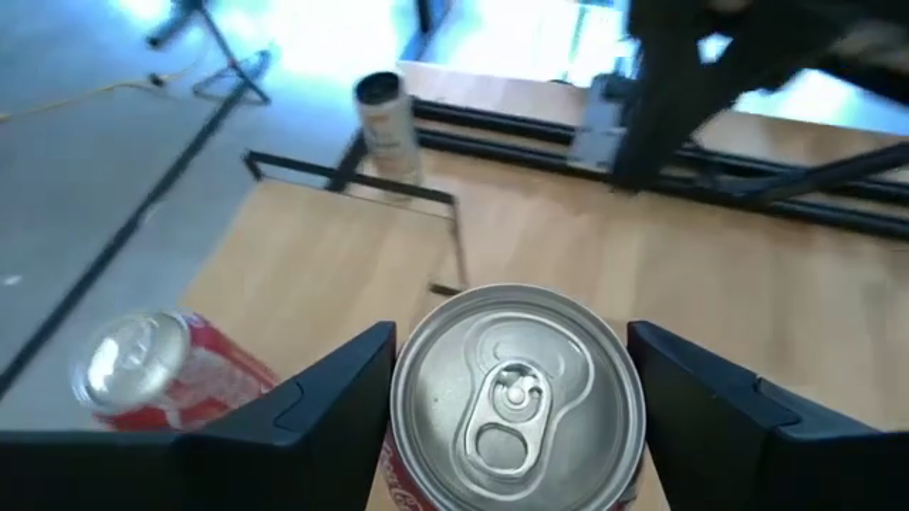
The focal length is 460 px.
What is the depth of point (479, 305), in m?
0.106
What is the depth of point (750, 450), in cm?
6.1
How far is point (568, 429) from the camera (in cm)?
9.3
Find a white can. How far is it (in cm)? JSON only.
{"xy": [384, 100], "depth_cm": 48.0}
